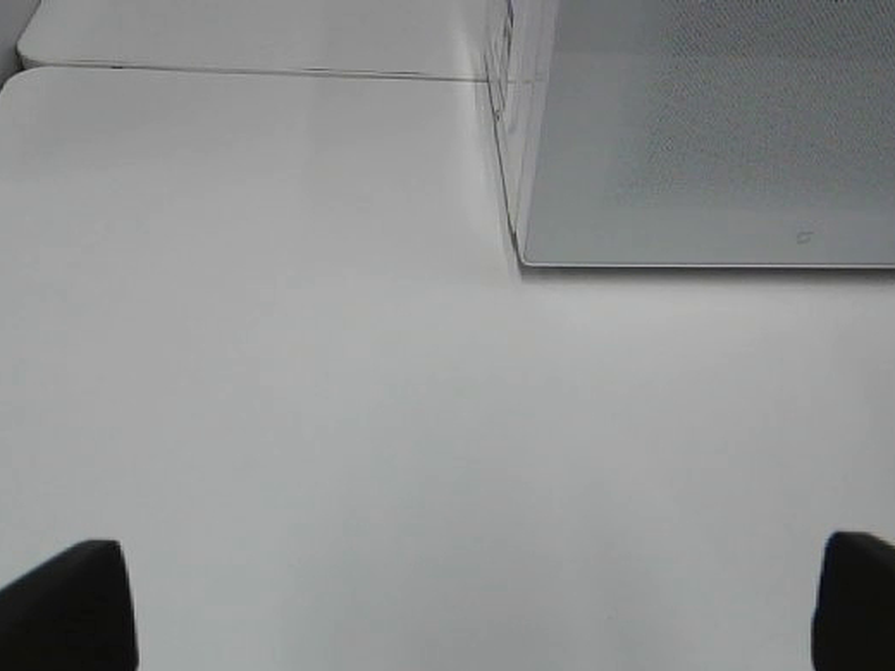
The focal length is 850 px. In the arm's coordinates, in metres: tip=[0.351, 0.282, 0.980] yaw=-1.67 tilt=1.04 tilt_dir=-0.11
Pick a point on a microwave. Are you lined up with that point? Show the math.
Microwave: pixel (677, 133)
Going straight down, the gripper lands: below the picture
Offset right in the picture ≈ 0.108 m
Offset up in the picture ≈ 0.311 m
Picture right, in the arm's axes = (cos(yaw), sin(yaw)) = (cos(-1.67), sin(-1.67)) = (-0.099, -0.995)
Picture up, in the arm's axes = (-sin(yaw), cos(yaw)) = (0.995, -0.099)
Move = offset right * picture right + offset up * picture up = 0.108 * (-0.099, -0.995) + 0.311 * (0.995, -0.099) = (0.299, -0.138) m
Target = tip + move = (0.351, 0.282) + (0.299, -0.138) = (0.650, 0.144) m
Distance to move = sqrt(0.299^2 + (-0.138)^2) = 0.329 m
Lined up (within 0.02 m)? 0.329 >= 0.02, so no
